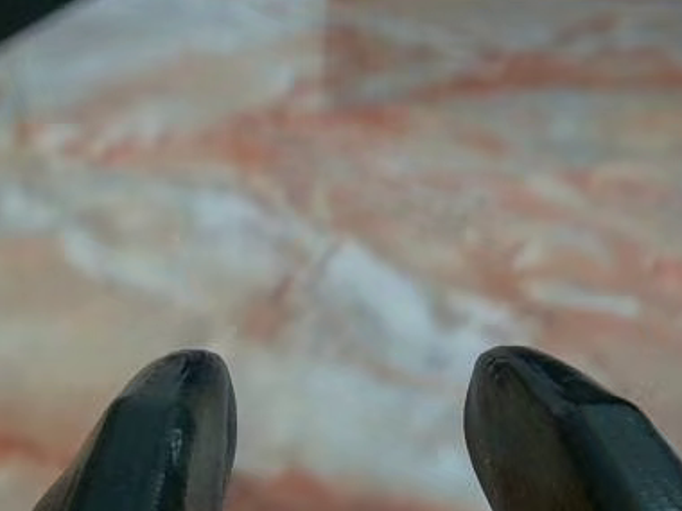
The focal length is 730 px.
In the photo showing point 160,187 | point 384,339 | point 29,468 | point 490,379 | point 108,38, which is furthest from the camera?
point 108,38

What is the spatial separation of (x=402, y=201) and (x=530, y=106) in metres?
0.14

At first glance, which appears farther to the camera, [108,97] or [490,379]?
[108,97]

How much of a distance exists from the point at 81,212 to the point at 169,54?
17.4 centimetres

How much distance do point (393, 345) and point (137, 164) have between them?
0.453 feet

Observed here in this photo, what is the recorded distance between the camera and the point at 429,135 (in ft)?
1.11

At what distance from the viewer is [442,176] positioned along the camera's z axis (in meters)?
0.30

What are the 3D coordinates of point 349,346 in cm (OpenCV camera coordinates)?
(0.2, 2.6, 20.6)

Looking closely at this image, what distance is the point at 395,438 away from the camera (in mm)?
178

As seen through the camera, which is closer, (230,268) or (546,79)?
(230,268)

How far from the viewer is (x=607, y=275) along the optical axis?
0.25 m

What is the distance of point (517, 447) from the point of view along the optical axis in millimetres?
87

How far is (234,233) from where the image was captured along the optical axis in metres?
0.25

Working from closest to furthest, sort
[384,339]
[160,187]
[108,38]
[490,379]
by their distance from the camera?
1. [490,379]
2. [384,339]
3. [160,187]
4. [108,38]

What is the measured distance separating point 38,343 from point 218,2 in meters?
0.35

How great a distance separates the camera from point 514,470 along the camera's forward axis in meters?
0.09

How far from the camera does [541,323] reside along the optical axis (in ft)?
0.74

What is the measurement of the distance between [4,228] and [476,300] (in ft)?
0.52

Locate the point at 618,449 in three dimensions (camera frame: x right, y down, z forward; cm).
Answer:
(2.7, 1.9, 7.0)

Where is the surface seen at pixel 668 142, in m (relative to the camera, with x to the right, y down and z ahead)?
(0.155, -0.053, 0.360)

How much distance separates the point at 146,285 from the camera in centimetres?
22.1

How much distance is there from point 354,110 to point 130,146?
112 mm
